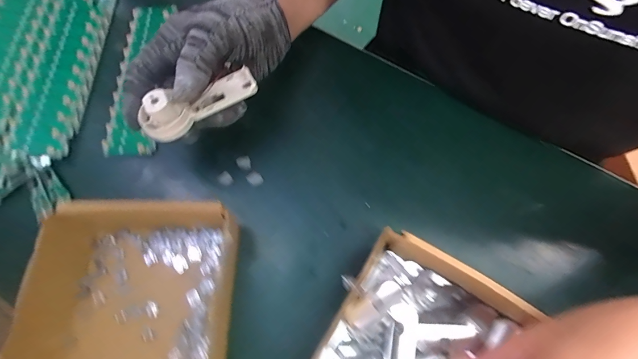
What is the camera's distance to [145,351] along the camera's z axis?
0.936ft

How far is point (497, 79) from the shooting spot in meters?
0.308

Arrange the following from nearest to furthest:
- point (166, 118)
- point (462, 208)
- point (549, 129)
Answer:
1. point (166, 118)
2. point (549, 129)
3. point (462, 208)

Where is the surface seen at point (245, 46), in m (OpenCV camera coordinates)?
(-0.060, -0.110, 0.279)

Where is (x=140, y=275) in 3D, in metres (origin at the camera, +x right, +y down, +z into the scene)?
(-0.160, 0.086, 0.303)

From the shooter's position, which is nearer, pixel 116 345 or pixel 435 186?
pixel 116 345

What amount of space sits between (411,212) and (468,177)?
7.3 cm

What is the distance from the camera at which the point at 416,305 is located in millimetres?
274

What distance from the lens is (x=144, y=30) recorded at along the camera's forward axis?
1.264 ft

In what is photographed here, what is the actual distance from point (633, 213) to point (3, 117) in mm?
612

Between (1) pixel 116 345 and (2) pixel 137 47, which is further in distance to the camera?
(2) pixel 137 47

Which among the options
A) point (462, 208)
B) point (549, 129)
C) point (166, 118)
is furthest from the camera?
point (462, 208)

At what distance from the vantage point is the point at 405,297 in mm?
277

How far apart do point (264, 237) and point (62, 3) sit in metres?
0.344

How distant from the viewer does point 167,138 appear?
0.866 ft

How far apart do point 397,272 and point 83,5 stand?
43.8cm

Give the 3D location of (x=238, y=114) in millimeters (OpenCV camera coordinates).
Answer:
(-73, -59, 306)

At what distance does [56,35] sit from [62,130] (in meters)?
0.113

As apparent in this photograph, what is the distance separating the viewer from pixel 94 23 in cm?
37.4

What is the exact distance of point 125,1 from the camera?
425 millimetres

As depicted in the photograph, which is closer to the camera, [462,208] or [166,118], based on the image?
[166,118]

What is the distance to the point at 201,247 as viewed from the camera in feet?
0.988

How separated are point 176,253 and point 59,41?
0.866 ft
